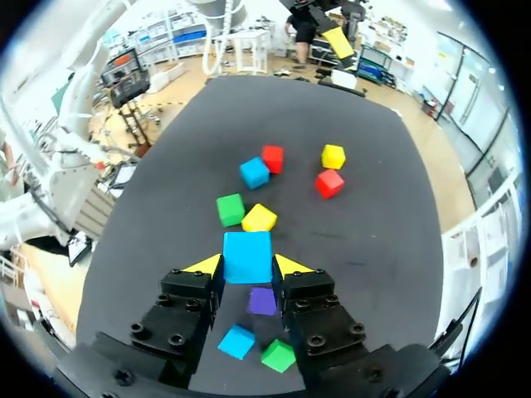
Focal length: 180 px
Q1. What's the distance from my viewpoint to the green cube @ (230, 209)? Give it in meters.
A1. Approximately 0.220 m.

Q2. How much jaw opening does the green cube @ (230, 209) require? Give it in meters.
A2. It's about 0.034 m across.

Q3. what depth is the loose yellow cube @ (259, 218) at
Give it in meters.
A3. I'd say 0.213 m.

